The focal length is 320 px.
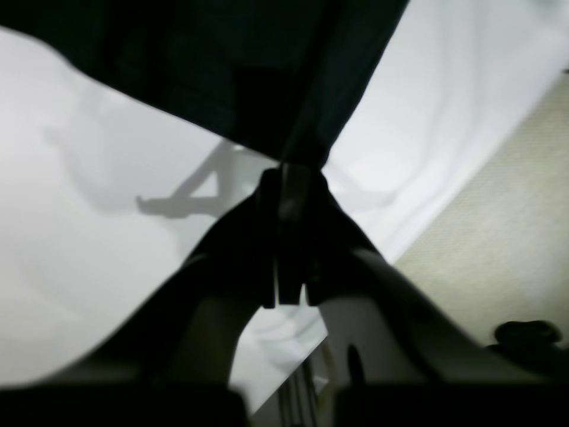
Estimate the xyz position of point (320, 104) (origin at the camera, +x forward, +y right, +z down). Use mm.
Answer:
(222, 25, -75)

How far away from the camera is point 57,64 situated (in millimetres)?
201

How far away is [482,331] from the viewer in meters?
1.45

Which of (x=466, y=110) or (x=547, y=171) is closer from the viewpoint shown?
(x=466, y=110)

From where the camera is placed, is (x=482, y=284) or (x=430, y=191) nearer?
(x=430, y=191)

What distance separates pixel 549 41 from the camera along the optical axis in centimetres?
21.5

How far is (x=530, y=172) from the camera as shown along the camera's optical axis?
1.10 meters

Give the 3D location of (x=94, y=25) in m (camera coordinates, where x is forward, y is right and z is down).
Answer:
(0.190, -0.112, -0.111)

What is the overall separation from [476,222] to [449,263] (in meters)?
0.19

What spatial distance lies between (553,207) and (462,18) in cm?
129.2

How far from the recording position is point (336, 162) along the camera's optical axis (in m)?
0.25

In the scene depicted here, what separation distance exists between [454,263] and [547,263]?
0.37m

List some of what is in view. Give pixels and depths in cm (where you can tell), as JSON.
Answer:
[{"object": "t-shirt", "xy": [233, 65], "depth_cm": 20.7}, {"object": "table", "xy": [19, 249]}]

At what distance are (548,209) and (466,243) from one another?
0.994ft

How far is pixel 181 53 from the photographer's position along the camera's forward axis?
20.1 cm

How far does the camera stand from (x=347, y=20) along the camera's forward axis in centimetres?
19.7

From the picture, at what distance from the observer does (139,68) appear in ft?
0.67
